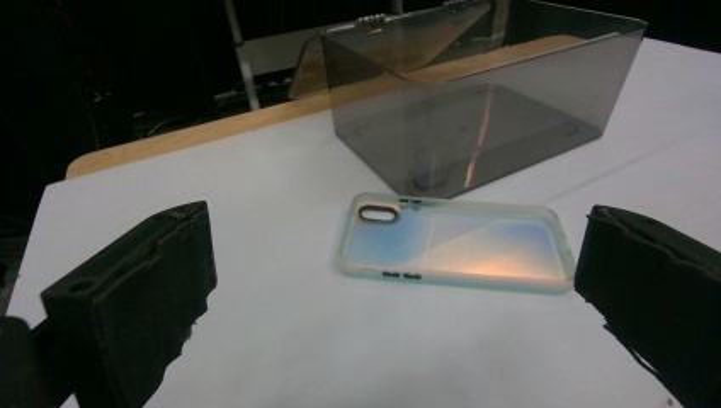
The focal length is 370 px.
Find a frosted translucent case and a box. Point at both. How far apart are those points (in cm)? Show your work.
Frosted translucent case: at (429, 240), depth ≈ 25.8 cm
Box: at (473, 84), depth ≈ 23.4 cm
Offset across the image ≈ 10.5 cm
Depth offset = 25.8 − 23.4 = 2.4 cm
Distance = √(offset across the image² + depth offset²) = √(10.5² + 2.4²) = 10.8 cm
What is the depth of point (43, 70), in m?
1.078
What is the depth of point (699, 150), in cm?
32.6
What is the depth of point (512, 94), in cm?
25.7
